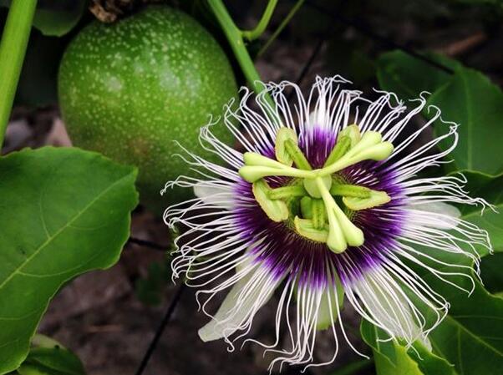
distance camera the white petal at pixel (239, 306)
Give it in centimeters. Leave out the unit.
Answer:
24.6
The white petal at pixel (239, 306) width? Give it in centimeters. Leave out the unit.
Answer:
0.7
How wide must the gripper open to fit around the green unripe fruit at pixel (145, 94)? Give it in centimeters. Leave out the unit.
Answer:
4.6
